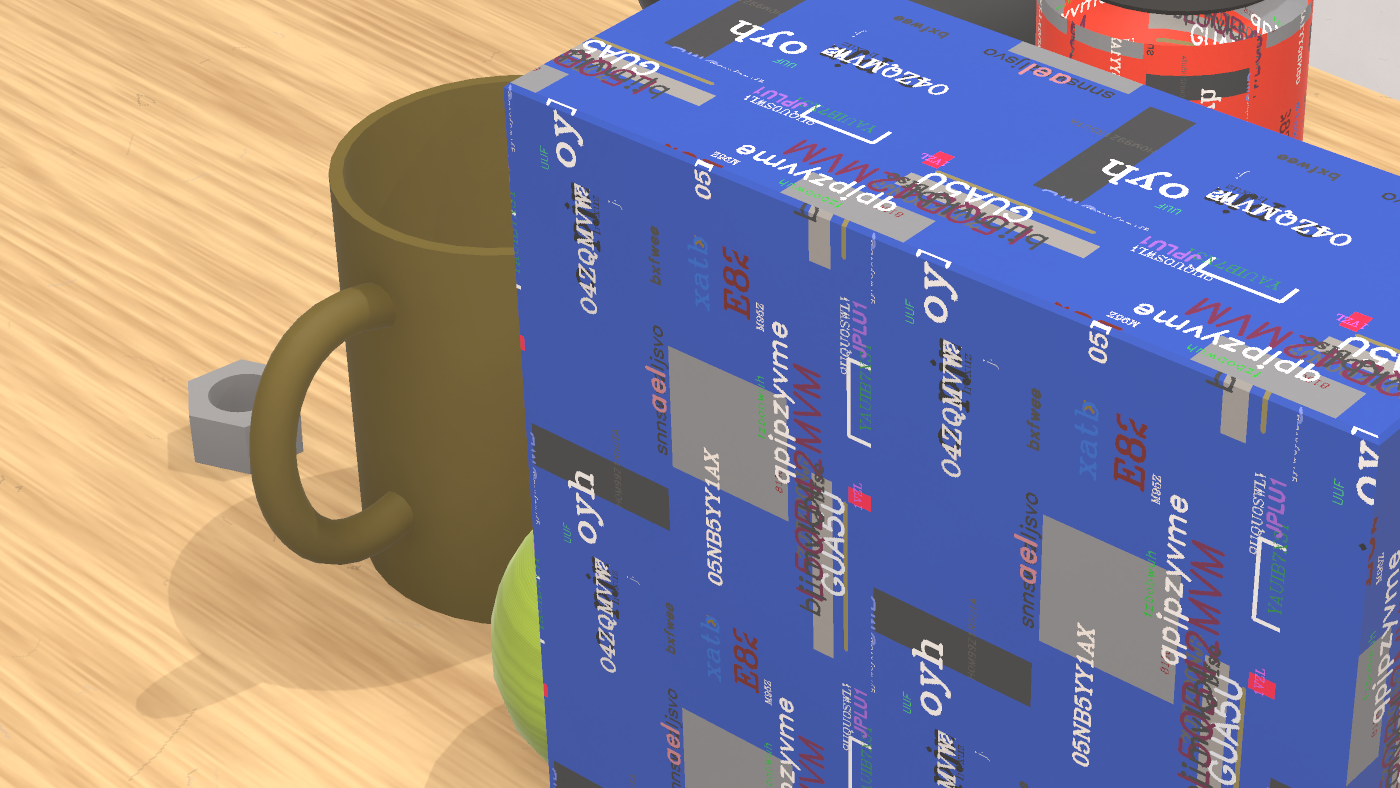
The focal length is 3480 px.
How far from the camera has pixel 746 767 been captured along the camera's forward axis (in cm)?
58.3

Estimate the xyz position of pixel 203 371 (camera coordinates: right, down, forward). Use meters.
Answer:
(-0.122, -0.006, 0.856)

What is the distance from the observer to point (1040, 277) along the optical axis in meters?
0.494

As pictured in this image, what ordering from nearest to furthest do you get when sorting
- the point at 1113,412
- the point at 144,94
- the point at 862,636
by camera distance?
the point at 1113,412, the point at 862,636, the point at 144,94

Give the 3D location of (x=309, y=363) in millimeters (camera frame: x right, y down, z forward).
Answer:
(-81, -6, 718)

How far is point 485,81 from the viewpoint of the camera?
0.776m

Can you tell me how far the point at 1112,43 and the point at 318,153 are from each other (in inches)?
11.13

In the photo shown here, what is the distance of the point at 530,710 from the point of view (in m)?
0.692

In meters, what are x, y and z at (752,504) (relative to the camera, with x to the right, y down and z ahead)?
(0.008, 0.018, 0.551)

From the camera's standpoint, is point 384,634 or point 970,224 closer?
point 970,224

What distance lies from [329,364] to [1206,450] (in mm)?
411

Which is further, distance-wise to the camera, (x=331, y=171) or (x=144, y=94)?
(x=144, y=94)

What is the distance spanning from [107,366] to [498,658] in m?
0.201

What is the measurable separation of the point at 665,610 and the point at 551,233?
6.9cm

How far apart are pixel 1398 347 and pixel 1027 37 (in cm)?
50.8

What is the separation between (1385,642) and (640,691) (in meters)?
0.154

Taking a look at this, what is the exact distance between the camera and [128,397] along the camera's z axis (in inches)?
33.37

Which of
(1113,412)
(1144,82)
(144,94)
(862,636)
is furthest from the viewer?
(144,94)

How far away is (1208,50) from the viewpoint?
734 mm

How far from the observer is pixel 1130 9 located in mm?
736

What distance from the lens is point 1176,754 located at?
51.1 centimetres

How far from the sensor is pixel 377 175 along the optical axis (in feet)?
2.523

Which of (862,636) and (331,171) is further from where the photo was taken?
(331,171)
